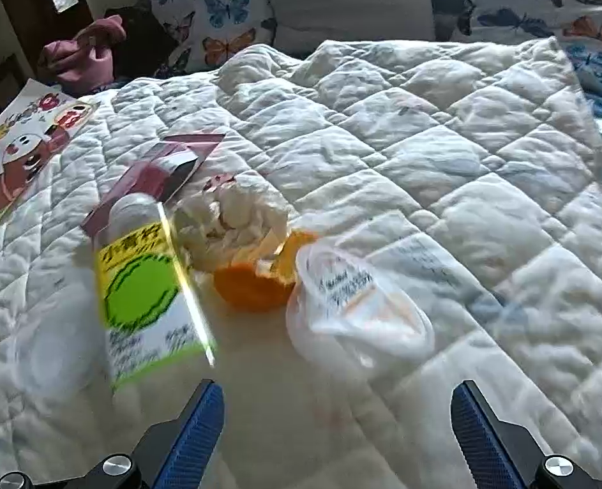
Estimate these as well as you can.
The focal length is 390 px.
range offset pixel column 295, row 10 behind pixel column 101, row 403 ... 1100 mm
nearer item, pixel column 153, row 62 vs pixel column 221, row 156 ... pixel column 221, row 156
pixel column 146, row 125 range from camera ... 422 mm
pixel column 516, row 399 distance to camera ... 148 mm
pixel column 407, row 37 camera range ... 1211 mm
